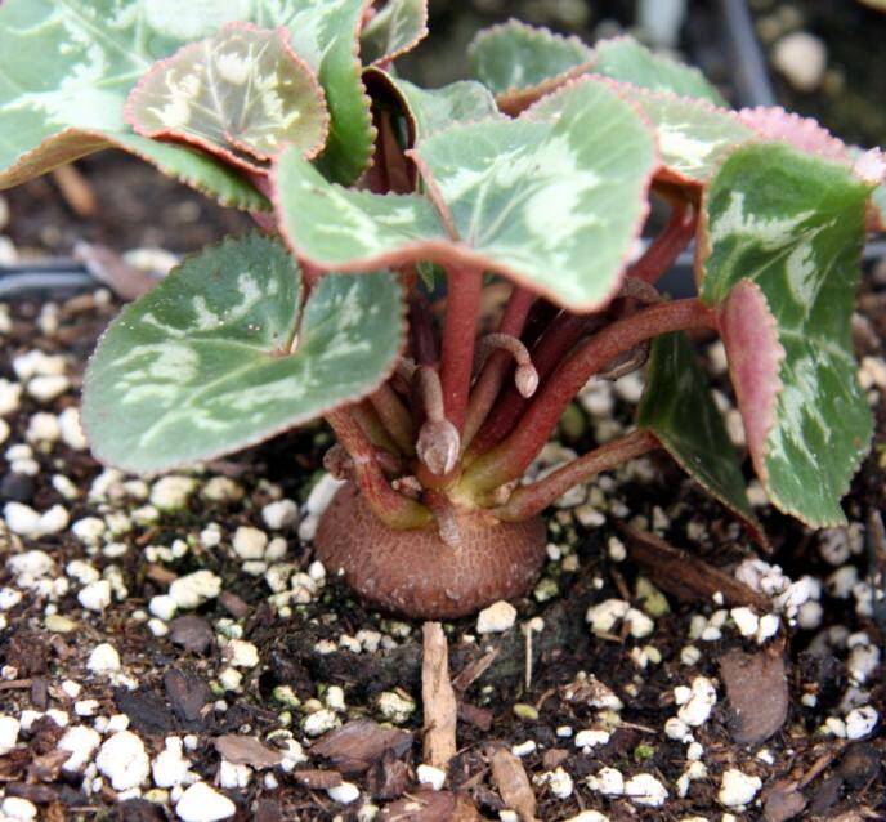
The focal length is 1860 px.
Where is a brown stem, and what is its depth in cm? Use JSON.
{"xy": [573, 382], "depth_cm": 26.9}
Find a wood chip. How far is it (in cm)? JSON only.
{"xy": [688, 573], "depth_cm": 29.7}
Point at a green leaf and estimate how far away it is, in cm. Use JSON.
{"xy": [791, 318], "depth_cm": 27.3}
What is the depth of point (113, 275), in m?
0.37
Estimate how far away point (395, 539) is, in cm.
28.2
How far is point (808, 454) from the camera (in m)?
0.26
